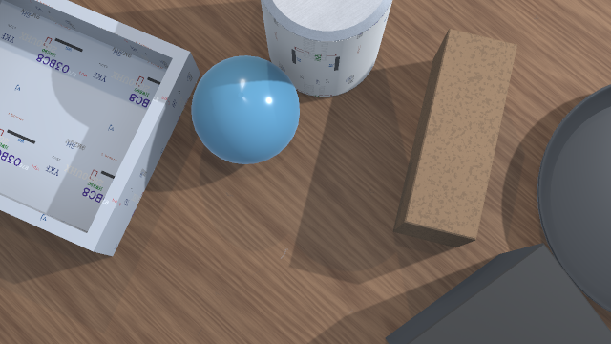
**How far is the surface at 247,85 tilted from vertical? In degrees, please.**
Approx. 79 deg.

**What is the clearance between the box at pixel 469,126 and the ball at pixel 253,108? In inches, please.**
Approx. 2.9 inches.

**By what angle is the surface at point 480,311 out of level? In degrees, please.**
Approx. 0 deg.

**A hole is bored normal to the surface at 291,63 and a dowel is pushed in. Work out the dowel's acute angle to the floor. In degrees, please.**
Approx. 0 deg.

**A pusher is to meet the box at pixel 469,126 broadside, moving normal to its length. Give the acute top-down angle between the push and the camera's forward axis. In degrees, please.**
Approx. 76 deg.

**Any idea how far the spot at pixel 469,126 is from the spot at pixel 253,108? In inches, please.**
Approx. 4.9 inches.

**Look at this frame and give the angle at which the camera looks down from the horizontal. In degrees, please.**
Approx. 80 deg.

